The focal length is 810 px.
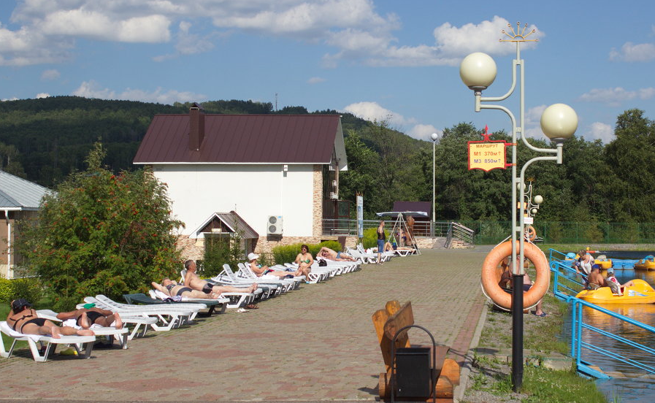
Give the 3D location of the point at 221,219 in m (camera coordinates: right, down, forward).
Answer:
(-4.63, 0.78, 35.72)

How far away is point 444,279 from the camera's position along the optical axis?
22.7 metres

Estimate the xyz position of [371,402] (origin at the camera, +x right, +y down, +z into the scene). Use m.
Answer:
(0.43, 1.94, 7.86)

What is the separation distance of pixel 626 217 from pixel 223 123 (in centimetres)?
3732

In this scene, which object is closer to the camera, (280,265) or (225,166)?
(280,265)

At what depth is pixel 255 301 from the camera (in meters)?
17.2

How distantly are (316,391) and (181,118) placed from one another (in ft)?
118

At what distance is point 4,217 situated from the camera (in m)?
27.7

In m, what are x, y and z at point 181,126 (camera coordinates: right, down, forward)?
(-7.61, -3.92, 42.51)

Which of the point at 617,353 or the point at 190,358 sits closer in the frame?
the point at 190,358

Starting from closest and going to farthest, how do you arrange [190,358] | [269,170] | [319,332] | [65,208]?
[190,358] → [319,332] → [65,208] → [269,170]

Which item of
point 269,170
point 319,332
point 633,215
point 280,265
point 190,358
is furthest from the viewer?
point 633,215

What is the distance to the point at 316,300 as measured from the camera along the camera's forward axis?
58.5 feet

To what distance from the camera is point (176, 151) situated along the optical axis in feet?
136

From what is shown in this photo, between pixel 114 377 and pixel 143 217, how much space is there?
26.3 feet

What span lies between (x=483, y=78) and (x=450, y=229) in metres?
37.4

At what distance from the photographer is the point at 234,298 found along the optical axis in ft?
54.0

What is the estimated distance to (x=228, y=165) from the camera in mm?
40561

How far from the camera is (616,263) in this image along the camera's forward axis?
37.0 m

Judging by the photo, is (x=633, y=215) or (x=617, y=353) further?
(x=633, y=215)

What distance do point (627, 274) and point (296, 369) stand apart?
27.7m

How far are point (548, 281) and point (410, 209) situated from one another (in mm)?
40724

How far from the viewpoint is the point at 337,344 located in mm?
11488
